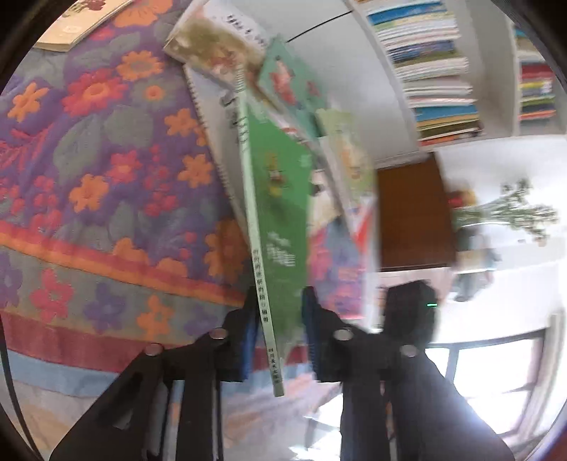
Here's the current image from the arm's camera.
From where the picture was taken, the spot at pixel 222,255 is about 16.7 cm away.
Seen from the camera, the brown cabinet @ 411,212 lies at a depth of 54.3 cm.
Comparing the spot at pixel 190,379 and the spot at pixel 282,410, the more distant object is the spot at pixel 282,410.
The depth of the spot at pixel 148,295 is 11.7 cm.
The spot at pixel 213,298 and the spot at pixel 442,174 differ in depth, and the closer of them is the spot at pixel 213,298.
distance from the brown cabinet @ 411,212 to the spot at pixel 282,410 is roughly 57.7 cm
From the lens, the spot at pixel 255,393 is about 17.4 cm away.
